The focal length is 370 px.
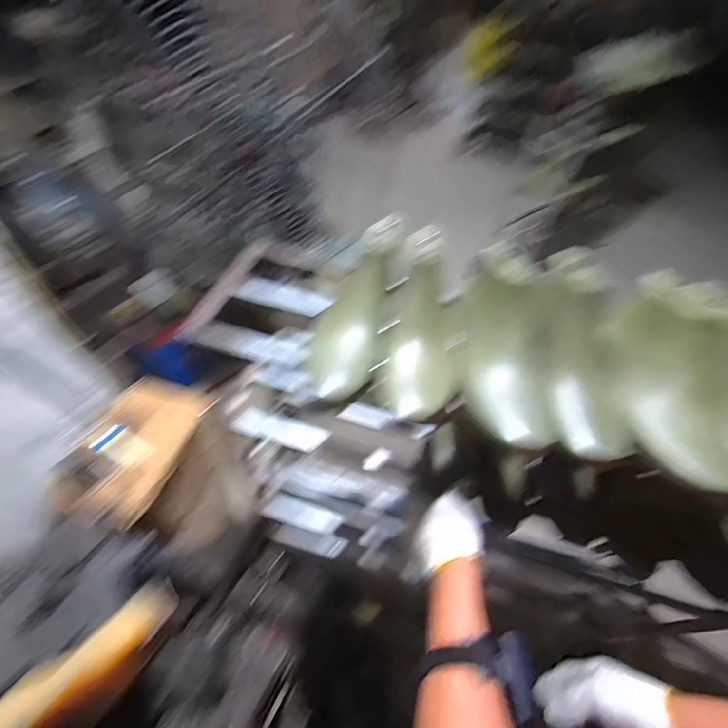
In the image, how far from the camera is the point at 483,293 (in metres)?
0.49

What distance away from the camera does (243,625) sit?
34.74 inches

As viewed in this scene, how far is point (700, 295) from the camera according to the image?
453 millimetres

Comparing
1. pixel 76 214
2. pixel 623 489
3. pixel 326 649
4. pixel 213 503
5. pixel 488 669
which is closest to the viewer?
pixel 488 669

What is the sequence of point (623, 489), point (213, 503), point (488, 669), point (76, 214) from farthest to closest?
point (76, 214) → point (213, 503) → point (623, 489) → point (488, 669)

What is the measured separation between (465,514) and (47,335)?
98.9 cm

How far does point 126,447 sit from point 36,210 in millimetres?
984

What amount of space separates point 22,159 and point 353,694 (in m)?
1.99

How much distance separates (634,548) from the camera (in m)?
0.65

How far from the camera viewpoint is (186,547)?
115.1 cm

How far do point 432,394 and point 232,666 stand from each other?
684 millimetres

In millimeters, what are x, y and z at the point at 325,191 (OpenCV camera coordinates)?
(-245, -1103, 2399)

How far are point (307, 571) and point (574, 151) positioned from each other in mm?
2164

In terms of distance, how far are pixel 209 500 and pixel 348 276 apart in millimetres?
998

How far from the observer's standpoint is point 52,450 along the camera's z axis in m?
0.94

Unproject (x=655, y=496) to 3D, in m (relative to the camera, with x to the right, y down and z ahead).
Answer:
(0.474, 0.215, 0.608)

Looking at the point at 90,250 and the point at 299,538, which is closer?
the point at 299,538

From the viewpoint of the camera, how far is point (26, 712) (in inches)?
8.78

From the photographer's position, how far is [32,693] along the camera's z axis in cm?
22.3

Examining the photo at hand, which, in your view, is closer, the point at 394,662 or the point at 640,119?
the point at 394,662

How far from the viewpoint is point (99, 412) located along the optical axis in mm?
1105

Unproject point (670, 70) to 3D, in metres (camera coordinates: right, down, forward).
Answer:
(1.028, -0.986, 1.258)

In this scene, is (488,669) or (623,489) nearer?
(488,669)
